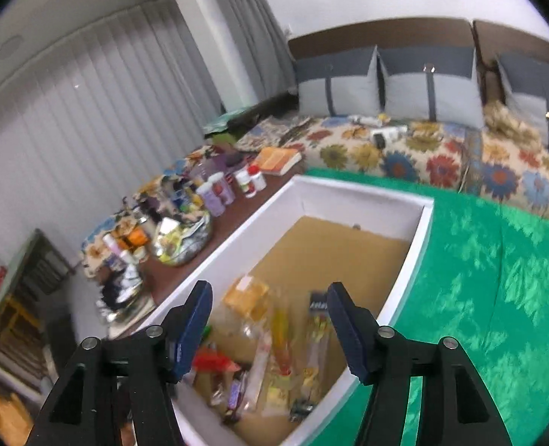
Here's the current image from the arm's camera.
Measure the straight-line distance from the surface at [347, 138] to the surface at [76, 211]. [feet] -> 9.6 ft
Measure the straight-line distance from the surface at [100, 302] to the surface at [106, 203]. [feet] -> 7.7 ft
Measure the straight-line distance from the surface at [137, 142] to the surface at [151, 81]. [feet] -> 2.6 ft
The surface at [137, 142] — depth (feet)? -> 7.8 ft
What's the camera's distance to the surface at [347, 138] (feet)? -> 3.3 ft
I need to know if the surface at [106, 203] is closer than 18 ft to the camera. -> Yes
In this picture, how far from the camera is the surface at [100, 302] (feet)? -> 1.9 ft
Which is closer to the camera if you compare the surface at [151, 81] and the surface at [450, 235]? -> The surface at [450, 235]
